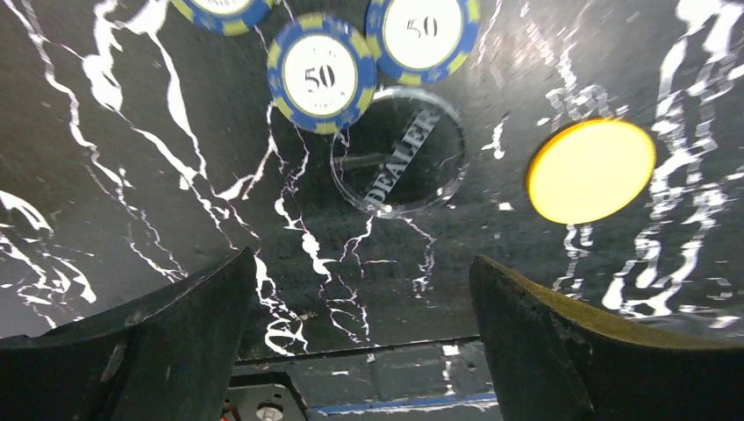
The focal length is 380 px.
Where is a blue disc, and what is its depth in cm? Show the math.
Pixel: (422, 32)
Endpoints: (368, 42), (475, 42)
Apparent size = 475 - 368 = 107 px
Physical size ≈ 3.9 cm
Distance = focal length · physical size / apparent size = 380 · 3.9 / 107 = 13.9 cm
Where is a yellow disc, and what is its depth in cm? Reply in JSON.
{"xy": [590, 171], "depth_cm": 16.4}
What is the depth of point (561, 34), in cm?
13.6
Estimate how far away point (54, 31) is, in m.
0.137
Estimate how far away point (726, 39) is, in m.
0.136
